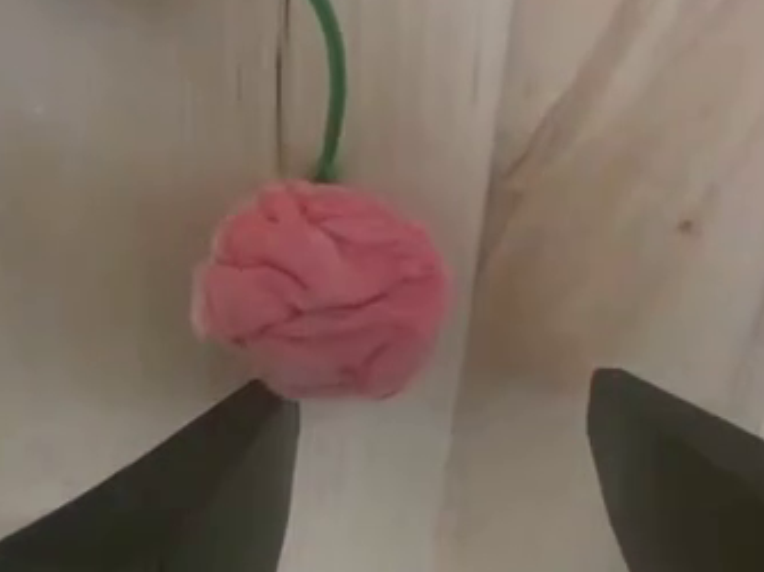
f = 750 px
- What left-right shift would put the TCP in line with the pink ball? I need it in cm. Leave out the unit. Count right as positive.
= -1.8
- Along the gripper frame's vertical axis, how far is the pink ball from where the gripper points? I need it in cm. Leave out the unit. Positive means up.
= 2.3
